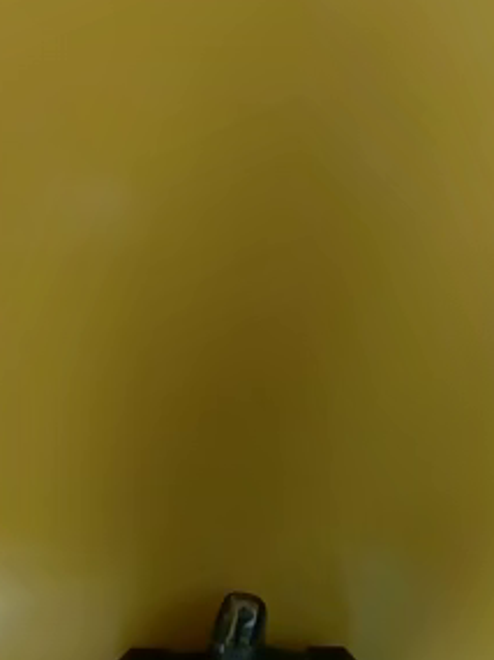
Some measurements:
Pixel (245,93) is how far from the camera, in m? Answer: 0.077 metres.
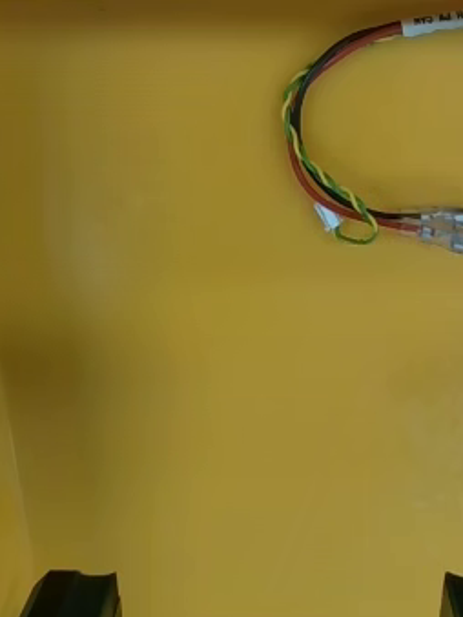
Pixel (334,491) is how far from the camera, in m? Answer: 0.244 metres.
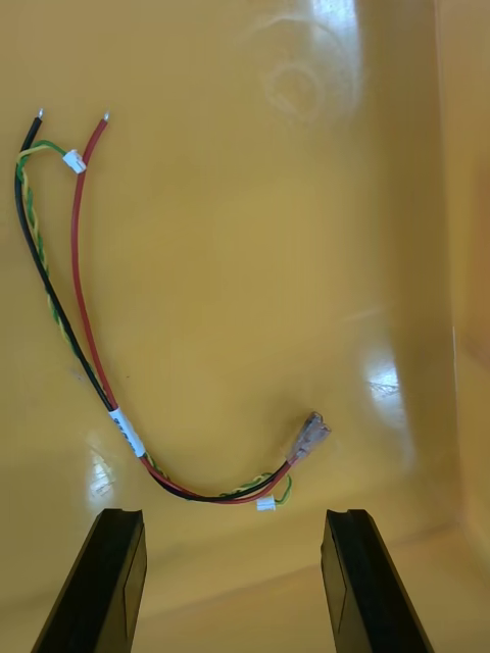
Pixel (20,26) is how far from the camera, in m? Answer: 0.108 metres.
